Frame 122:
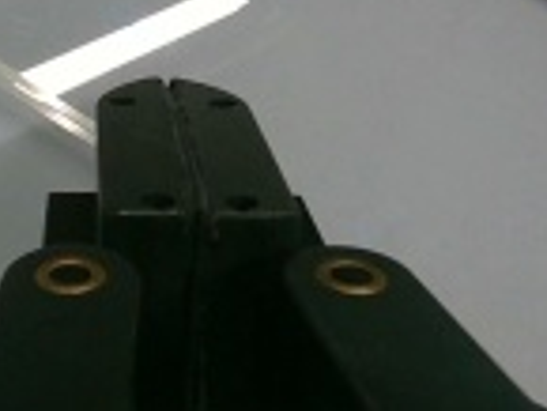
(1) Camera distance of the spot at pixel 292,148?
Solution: 4.8 in
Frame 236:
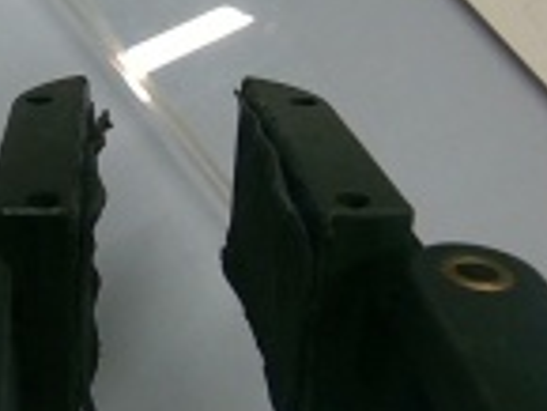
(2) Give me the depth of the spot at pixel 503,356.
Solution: 2.8 in
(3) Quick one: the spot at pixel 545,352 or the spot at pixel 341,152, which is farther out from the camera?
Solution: the spot at pixel 341,152
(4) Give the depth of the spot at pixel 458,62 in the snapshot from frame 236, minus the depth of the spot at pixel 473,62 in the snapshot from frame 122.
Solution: 1.0 in
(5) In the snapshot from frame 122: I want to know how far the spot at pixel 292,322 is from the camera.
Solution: 2.6 in
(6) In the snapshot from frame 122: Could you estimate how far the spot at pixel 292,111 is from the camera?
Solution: 4.9 in
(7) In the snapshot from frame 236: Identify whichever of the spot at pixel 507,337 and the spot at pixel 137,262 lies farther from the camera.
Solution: the spot at pixel 137,262
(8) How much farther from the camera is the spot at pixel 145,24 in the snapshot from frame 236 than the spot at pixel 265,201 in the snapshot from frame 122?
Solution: 2.6 in
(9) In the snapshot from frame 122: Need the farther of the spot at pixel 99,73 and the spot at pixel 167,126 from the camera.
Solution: the spot at pixel 99,73
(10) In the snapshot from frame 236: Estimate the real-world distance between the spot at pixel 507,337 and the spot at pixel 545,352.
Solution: 0.1 in
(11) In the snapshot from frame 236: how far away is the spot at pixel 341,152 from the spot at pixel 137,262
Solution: 1.7 in
